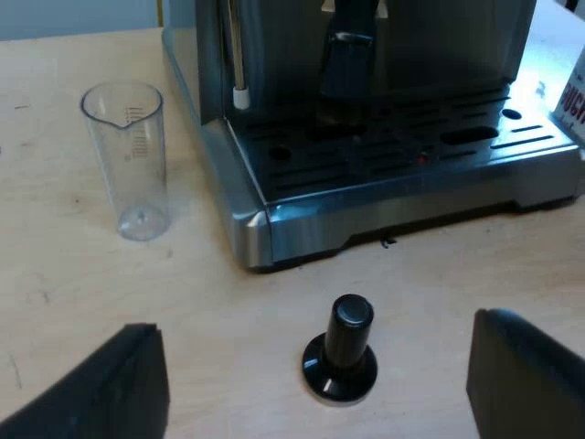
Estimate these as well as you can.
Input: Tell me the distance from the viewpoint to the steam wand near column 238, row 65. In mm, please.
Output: 409 millimetres, roughly.
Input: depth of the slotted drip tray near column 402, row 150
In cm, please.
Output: Its depth is about 45.0 centimetres.
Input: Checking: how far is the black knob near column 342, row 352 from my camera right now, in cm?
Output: Estimated at 33.1 centimetres.
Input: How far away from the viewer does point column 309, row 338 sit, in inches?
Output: Approximately 15.1 inches.
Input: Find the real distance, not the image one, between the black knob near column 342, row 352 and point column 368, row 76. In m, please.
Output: Roughly 0.161 metres in a straight line.
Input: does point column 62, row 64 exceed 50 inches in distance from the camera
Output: no
